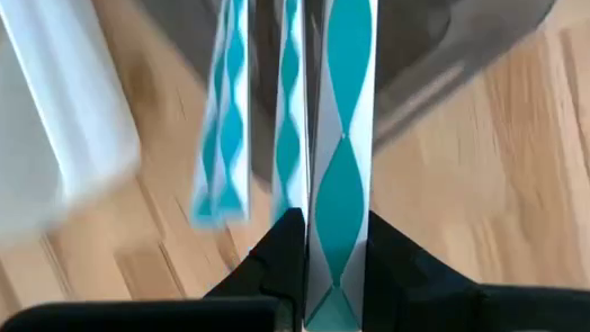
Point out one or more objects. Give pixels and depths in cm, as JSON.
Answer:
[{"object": "pale blue utensil", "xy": [340, 127], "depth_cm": 8.2}]

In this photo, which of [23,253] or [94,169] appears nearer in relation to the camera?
[94,169]

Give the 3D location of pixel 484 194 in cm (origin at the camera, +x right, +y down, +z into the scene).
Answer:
(11.7, 1.7, 22.5)

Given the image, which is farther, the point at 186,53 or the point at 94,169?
the point at 186,53

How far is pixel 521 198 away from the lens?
0.224 meters

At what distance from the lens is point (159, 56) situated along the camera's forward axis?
0.227 meters

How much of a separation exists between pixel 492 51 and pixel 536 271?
14.1 cm

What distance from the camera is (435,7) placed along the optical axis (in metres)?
0.207

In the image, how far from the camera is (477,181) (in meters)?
0.224

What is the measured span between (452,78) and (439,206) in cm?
7.8

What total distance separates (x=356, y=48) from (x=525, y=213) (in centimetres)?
20.0

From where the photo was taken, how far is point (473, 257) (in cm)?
23.4

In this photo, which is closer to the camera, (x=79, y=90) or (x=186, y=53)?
(x=79, y=90)

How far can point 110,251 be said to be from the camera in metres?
0.257

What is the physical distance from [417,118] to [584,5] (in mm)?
107

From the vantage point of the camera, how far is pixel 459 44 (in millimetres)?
210

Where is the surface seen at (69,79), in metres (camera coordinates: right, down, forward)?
(-0.118, -0.045, 0.187)

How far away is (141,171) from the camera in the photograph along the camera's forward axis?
0.243 meters
